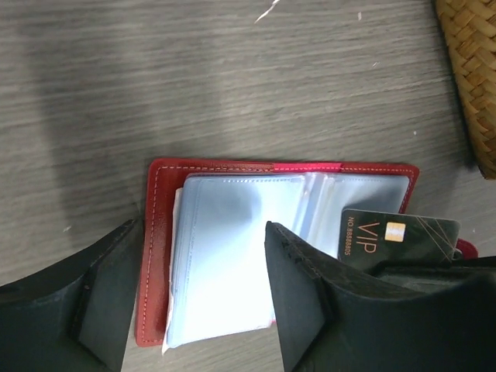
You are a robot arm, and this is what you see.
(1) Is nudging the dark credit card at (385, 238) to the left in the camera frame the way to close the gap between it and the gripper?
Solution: yes
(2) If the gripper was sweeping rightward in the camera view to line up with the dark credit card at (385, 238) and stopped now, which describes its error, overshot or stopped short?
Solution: stopped short
